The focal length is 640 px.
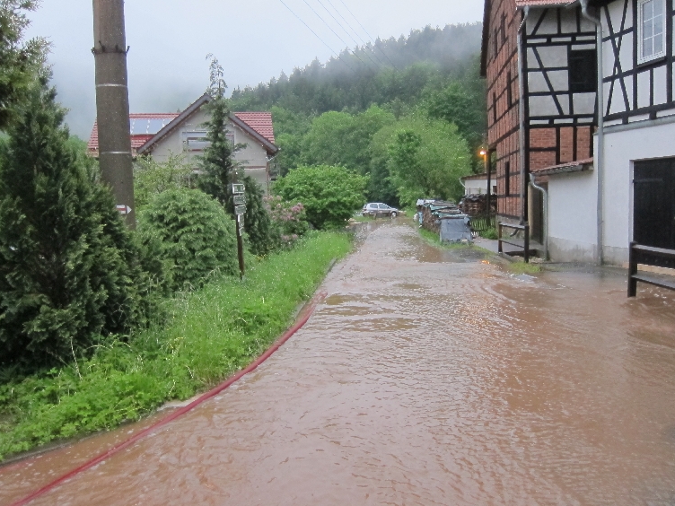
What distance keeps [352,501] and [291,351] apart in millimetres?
4182

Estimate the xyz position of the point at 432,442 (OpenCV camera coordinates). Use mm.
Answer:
(783, 1569, 5244)

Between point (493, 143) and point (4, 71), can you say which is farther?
point (493, 143)

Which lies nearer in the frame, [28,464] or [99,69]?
[28,464]

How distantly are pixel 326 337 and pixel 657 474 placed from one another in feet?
17.0

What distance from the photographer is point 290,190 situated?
30.8 meters

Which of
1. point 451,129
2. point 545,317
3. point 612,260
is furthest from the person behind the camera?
point 451,129

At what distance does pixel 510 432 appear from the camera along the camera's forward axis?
5419mm

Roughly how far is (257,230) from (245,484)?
13.5 metres

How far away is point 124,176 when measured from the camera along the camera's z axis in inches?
310

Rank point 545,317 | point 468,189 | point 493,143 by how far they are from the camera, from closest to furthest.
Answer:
point 545,317 → point 493,143 → point 468,189

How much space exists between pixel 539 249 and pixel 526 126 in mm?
4420

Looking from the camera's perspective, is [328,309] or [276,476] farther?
[328,309]

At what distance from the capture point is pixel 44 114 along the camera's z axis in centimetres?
668

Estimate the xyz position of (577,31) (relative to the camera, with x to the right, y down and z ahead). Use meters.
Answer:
(7.80, -7.19, 20.65)

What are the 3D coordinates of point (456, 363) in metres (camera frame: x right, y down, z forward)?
(1.42, 1.33, 7.60)

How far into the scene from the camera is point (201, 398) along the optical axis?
6431 mm

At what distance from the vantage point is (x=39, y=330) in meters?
6.13

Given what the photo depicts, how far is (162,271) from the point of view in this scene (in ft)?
26.6

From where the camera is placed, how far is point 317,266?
1650 centimetres

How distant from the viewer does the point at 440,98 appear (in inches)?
2831

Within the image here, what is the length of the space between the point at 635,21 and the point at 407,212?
160 ft

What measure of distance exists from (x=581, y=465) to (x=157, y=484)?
3119 millimetres
